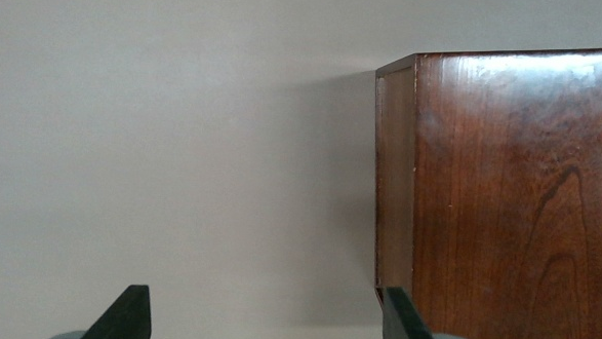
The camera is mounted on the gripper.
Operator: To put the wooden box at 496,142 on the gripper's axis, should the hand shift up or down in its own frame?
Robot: Move up.
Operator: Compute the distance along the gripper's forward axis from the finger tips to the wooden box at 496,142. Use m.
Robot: 0.230 meters.
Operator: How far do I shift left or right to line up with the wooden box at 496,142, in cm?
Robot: Approximately 21.1 centimeters to the right.
